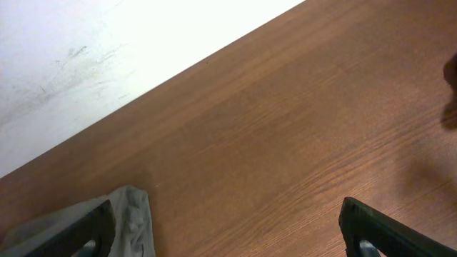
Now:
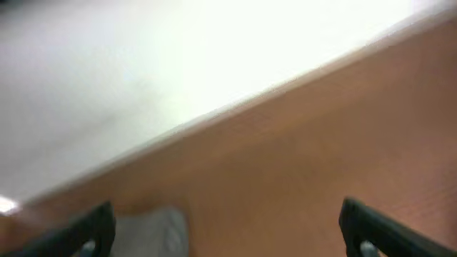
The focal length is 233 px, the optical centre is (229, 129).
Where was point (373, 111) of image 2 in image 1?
[325, 54]
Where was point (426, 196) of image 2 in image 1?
[372, 136]
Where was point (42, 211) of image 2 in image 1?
out of view
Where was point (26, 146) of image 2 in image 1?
out of view
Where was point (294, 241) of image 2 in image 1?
[252, 197]
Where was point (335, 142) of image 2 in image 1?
[288, 91]
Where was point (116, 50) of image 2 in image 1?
[3, 1]
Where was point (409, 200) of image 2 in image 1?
[357, 142]
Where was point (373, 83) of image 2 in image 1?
[324, 22]
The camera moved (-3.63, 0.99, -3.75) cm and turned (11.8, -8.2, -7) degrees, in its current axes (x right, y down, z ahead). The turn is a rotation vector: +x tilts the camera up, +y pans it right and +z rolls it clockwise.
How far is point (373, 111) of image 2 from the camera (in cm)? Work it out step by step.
Match in image 1: (325, 54)
Lens distortion: small
With the camera's turn undone = (325, 54) rotated by (-11.8, 8.2, 7) degrees = (368, 115)
Disparity in x = 368 - 373 = -5 px, too small to triangulate
Depth by eye ~ 52.3 cm
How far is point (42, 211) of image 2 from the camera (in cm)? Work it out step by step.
Match in image 1: out of view, so can't triangulate
Depth by eye ~ 63.0 cm
